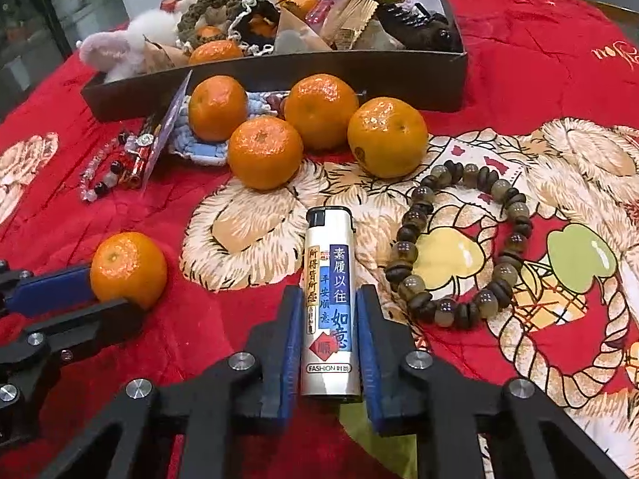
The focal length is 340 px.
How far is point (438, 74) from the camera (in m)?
0.18
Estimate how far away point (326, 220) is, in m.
0.14
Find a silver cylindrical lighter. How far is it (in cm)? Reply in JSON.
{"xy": [330, 304], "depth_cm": 11.4}
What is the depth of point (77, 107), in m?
0.31
